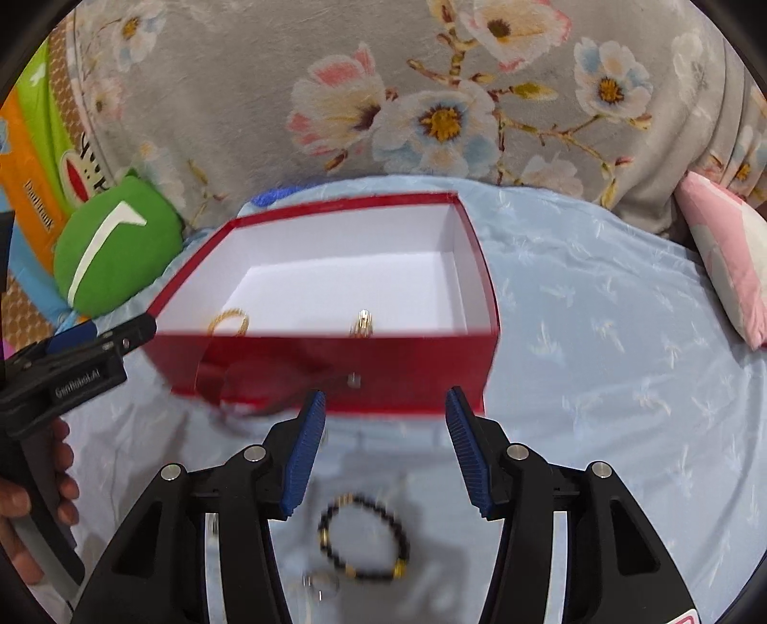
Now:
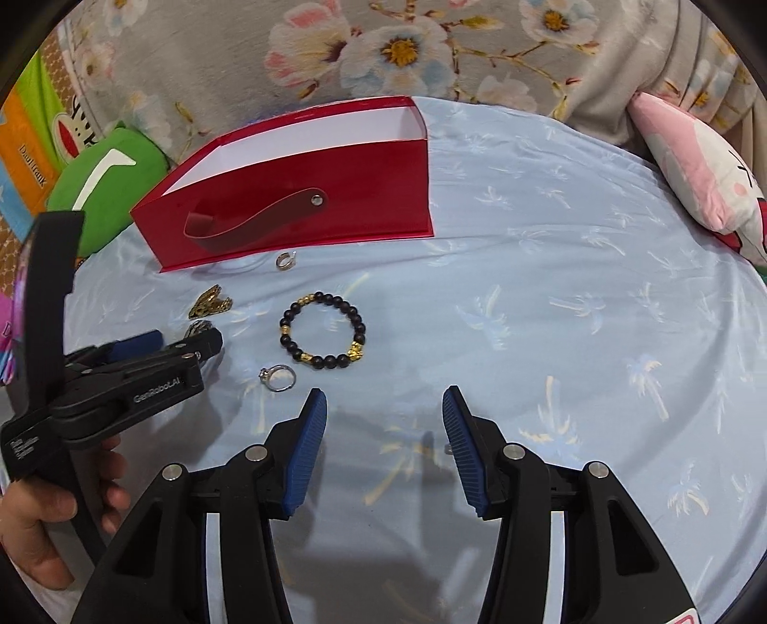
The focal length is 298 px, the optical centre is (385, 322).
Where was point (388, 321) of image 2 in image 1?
[432, 538]
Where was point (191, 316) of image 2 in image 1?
hidden
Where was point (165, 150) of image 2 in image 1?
[178, 210]
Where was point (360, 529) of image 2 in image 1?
out of view
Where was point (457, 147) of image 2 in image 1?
[504, 253]
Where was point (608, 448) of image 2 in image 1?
out of view
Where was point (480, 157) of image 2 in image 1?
[529, 270]
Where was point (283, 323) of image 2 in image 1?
[321, 527]
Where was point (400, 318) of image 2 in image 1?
[445, 534]
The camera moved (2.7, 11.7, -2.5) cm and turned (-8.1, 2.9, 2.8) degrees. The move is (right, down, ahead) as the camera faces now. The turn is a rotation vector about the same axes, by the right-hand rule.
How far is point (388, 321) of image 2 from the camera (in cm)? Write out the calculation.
Match in image 1: (432, 538)
Lens distortion: too large to triangulate
Depth: about 20.1 cm
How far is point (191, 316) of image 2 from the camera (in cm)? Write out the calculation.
Match in image 1: hidden, so can't triangulate
Depth: about 22.5 cm
